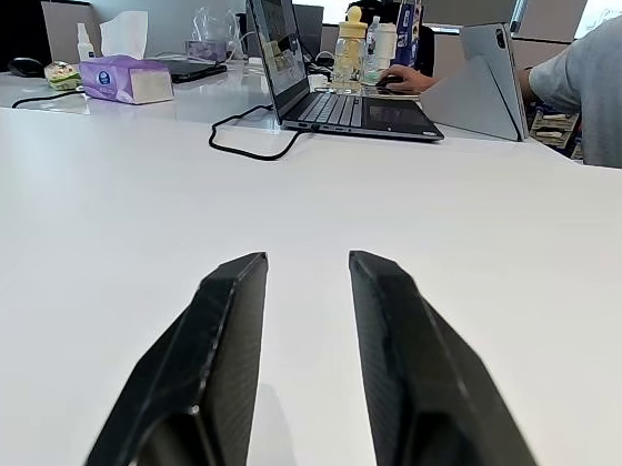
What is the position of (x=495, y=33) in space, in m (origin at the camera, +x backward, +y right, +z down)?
(-0.519, 0.283, -0.305)

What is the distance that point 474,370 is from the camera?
0.059 m

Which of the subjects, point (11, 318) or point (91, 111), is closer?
point (11, 318)

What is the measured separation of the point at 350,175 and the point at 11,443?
1.063ft

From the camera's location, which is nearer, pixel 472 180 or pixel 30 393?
pixel 30 393

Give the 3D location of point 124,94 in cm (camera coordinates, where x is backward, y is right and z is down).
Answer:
(-57.5, -31.3, -23.3)

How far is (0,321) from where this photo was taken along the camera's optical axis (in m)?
0.164

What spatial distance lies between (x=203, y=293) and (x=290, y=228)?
0.194m

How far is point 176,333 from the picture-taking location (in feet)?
0.203

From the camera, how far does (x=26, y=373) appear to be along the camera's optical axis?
14.2cm

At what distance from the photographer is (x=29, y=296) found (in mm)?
181

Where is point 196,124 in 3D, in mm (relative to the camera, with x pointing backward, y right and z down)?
(-502, -170, -160)

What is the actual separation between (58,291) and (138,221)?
0.268 feet

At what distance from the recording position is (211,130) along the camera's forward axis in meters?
0.484

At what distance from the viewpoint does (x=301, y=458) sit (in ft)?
0.395

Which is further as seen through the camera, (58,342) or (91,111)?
(91,111)

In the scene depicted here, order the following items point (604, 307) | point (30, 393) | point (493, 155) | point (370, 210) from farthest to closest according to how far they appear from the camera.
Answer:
point (493, 155) > point (370, 210) > point (604, 307) > point (30, 393)

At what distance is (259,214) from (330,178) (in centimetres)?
11.1

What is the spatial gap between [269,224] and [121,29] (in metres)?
0.569

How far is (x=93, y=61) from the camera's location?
0.575 meters

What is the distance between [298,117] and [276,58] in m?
0.093

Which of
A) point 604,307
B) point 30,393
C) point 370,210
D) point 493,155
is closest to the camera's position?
point 30,393

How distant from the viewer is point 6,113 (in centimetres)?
49.0
